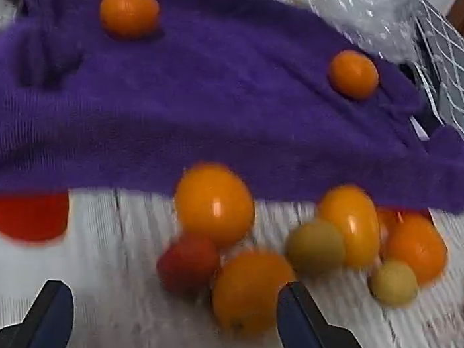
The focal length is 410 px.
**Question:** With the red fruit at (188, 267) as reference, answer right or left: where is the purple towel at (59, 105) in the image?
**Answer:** Left

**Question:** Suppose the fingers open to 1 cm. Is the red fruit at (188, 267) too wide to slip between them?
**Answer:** Yes

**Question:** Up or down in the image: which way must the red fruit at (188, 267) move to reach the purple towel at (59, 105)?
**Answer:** Up

